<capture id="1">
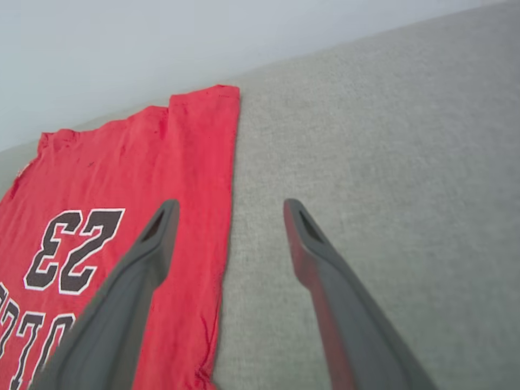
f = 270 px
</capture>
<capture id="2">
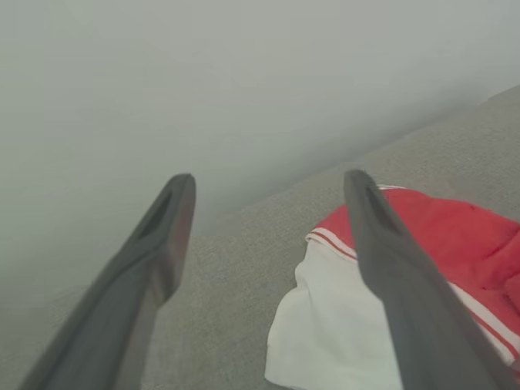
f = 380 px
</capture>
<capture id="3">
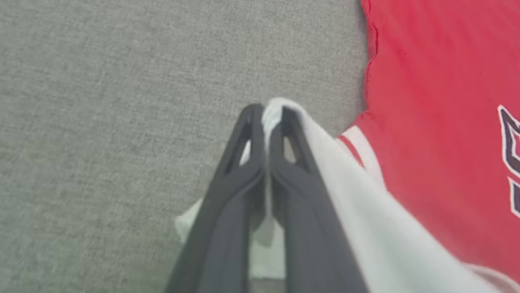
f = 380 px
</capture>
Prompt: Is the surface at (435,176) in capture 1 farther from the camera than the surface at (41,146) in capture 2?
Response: No.

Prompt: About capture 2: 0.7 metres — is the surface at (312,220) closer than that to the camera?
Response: Yes.

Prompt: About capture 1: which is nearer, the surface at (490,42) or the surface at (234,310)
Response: The surface at (234,310).

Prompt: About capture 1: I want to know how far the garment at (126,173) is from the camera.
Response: 0.273 metres.

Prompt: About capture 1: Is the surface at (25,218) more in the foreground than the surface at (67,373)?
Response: No.

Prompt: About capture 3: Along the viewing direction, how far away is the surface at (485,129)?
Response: 0.213 metres.

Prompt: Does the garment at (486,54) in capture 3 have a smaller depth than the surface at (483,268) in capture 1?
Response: No.

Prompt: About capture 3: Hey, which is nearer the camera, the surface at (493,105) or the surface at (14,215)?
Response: The surface at (14,215).

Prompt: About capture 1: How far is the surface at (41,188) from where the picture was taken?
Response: 0.304 metres.

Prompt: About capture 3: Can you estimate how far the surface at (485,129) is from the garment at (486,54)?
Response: 0.069 metres.

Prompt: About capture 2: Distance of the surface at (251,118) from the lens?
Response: 0.456 metres.

